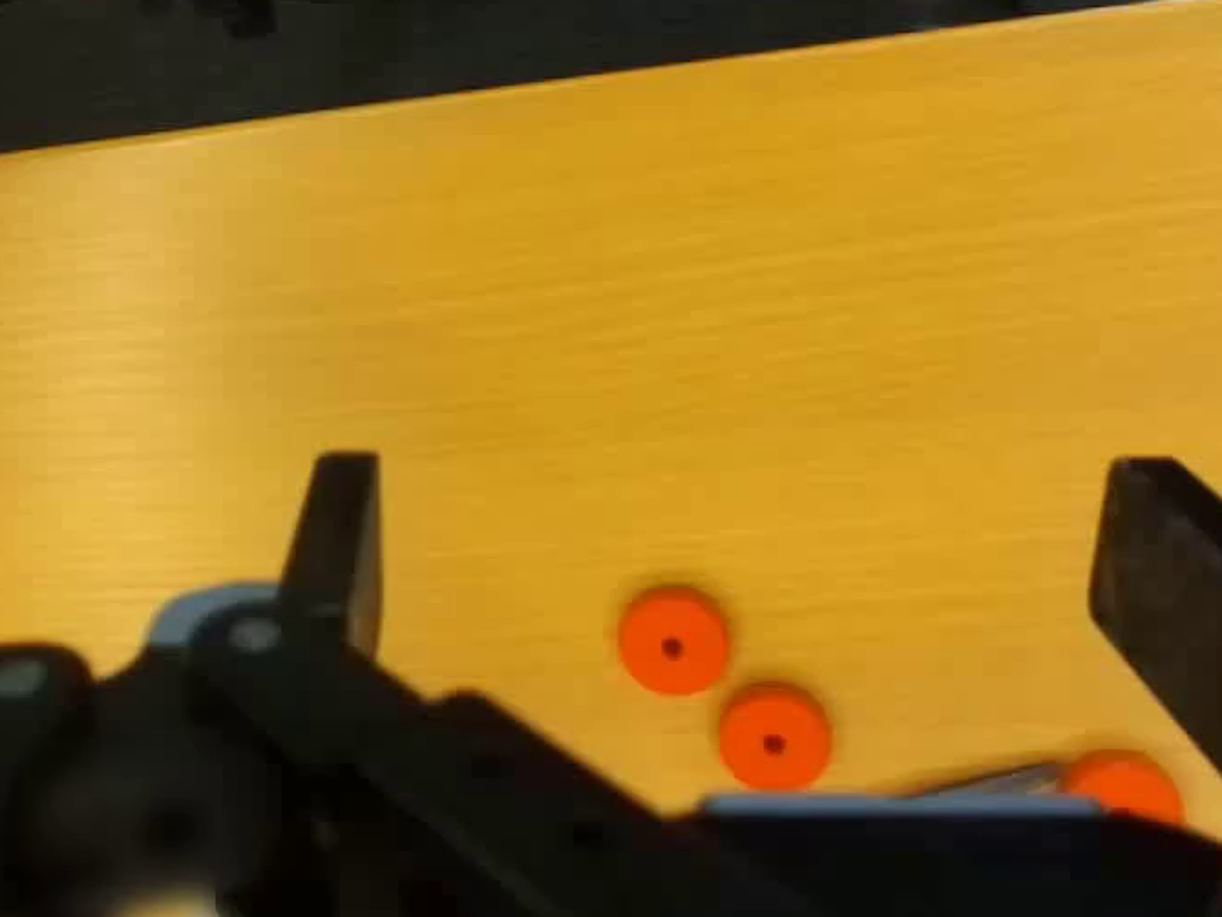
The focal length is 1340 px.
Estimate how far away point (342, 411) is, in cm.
46.9
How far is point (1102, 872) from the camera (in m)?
0.090
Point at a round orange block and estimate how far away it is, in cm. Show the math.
Position in the image: (773, 718)
Edges: (718, 737), (830, 737)
Size in the image = 830 - 718 = 112 px
Physical size ≈ 3.6 cm
Distance = focal length × physical size / size in the image = 1340 × 3.6 / 112 = 43.1 cm
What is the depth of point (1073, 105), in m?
0.393
